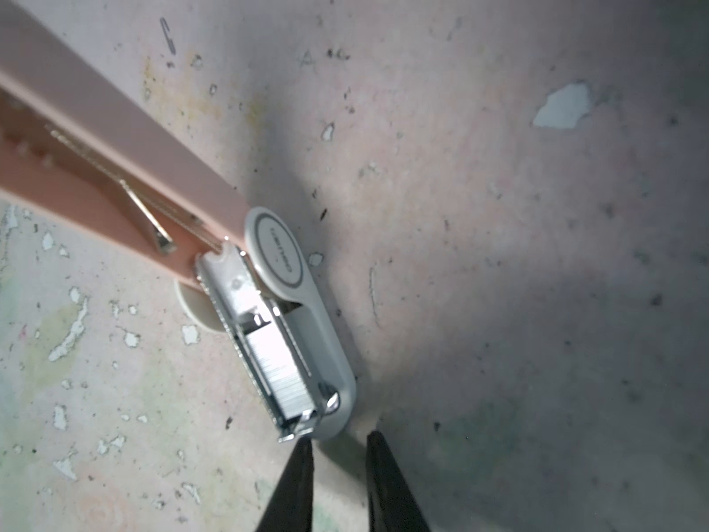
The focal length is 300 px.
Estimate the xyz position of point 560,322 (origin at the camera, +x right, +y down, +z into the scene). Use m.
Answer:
(0.053, 0.014, 0.081)

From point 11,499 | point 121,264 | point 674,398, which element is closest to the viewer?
point 674,398

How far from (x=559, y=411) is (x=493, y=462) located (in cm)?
2.3

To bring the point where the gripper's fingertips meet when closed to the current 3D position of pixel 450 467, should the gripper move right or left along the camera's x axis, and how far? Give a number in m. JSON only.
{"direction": "right", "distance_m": 0.036}

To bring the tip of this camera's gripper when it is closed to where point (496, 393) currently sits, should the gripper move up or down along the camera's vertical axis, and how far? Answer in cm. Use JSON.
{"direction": "up", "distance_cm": 2.0}

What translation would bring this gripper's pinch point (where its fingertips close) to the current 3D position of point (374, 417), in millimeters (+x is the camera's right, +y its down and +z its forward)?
(13, -9, 3)

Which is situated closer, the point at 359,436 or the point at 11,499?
the point at 359,436

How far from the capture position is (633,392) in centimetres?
7.8

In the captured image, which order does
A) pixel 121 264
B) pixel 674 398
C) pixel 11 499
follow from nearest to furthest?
pixel 674 398, pixel 121 264, pixel 11 499

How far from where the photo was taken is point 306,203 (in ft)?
0.310

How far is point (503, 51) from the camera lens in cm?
8.0

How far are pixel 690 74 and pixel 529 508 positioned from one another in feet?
0.353

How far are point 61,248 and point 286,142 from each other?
0.366 feet

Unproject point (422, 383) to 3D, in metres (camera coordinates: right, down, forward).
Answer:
(0.020, 0.033, 0.090)

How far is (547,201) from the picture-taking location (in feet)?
0.262

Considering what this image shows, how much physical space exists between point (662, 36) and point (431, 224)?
0.199 feet

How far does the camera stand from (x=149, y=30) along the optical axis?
10.3 centimetres

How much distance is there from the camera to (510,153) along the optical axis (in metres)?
0.081

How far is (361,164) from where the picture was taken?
0.294ft

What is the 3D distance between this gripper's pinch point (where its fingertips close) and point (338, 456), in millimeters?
9

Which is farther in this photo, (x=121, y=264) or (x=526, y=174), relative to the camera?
(x=121, y=264)

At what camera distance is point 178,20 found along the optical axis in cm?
10.0

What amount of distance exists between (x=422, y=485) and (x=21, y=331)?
188 millimetres

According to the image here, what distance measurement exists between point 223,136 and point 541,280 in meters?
0.104

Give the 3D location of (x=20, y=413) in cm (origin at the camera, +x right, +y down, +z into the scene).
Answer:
(-16.9, 7.0, 13.8)

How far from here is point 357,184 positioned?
0.090m

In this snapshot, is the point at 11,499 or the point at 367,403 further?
the point at 11,499
